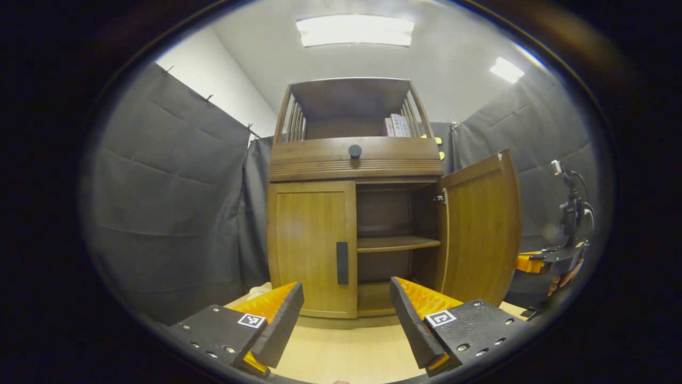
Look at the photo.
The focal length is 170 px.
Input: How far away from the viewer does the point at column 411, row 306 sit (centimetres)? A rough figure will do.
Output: approx. 8 cm
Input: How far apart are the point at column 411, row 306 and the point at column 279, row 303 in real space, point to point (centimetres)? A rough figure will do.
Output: approx. 9 cm
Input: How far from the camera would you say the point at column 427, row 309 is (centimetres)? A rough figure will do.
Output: approx. 8 cm
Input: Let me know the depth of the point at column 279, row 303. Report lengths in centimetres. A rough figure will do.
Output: approx. 9 cm
